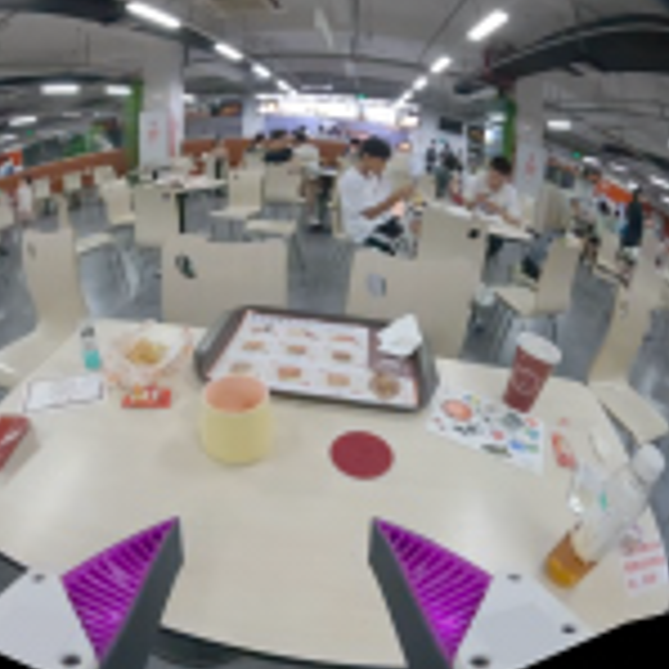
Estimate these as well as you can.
- Distance, the point at column 172, row 455 to the point at column 518, row 136?
A: 302 inches
B: 529 inches
- A
- Which of the point at column 168, row 199 and the point at column 545, row 177 is the camera farther from?
A: the point at column 545, row 177
B: the point at column 168, row 199
- A
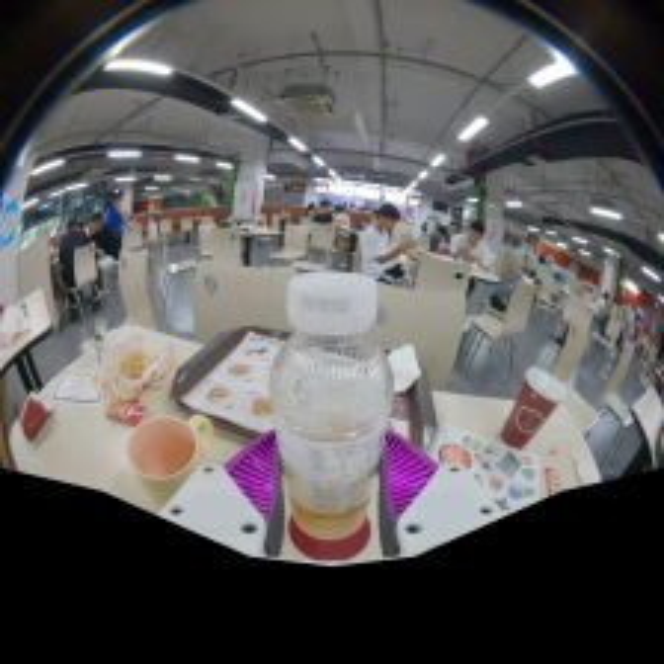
- Distance, the point at column 333, row 392 to the point at column 511, row 383?
A: 49 inches
B: 23 inches
C: 104 inches
D: 11 inches
- C
- Which of the point at column 404, row 173 and the point at column 170, row 401 is the camera farther from?
A: the point at column 170, row 401
B: the point at column 404, row 173
- B
